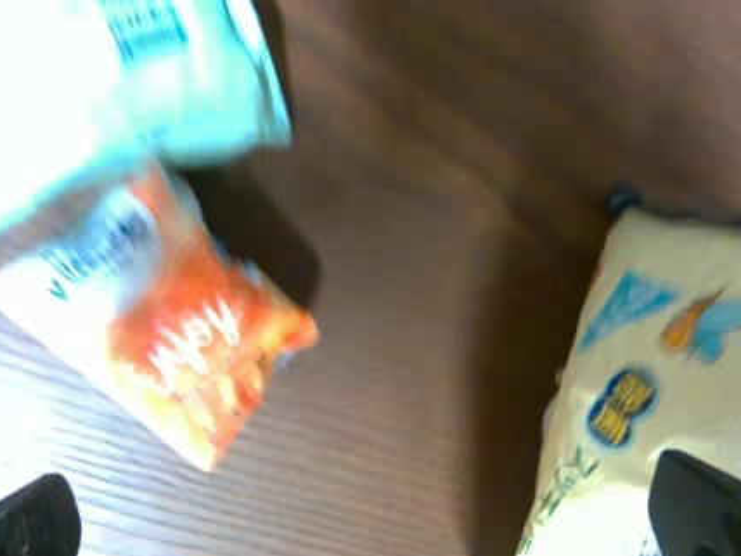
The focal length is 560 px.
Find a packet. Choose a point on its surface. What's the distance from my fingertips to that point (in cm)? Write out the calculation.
Where the fingertips would meet: at (348, 515), depth ≈ 9.5 cm
Packet: at (168, 321), depth ≈ 13.8 cm
Ahead = object depth - fingertip depth = 13.8 - 9.5 = 4.3 cm
Right of the fingertips ≈ -4.4 cm
Down from the fingertips ≈ -3.2 cm
Distance = √(ahead² + right² + down²) = √(4.3² + (-4.4)² + (-3.2)²) = 6.9 cm
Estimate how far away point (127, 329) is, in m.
0.136
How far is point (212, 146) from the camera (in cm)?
14.9
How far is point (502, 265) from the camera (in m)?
0.206
